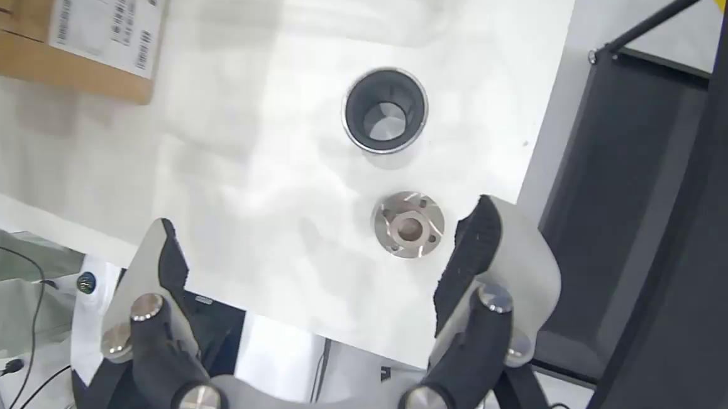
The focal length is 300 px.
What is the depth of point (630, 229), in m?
0.690
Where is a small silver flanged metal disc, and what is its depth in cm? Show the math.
Pixel: (409, 223)
Endpoints: (373, 224), (444, 224)
Size in the image = 444 - 373 = 71 px
Physical size: about 5.8 cm
Depth = focal length * physical size / size in the image = 300 * 5.8 / 71 = 24.5 cm
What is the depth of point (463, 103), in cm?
23.3
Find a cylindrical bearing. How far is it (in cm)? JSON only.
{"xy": [384, 115], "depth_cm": 24.1}
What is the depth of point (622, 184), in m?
0.686
